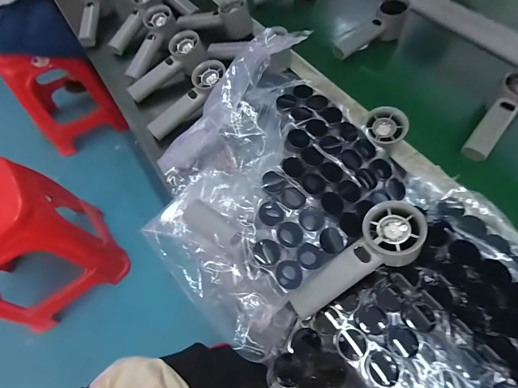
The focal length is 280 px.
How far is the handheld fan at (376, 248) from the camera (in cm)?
30.0
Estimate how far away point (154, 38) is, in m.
0.54
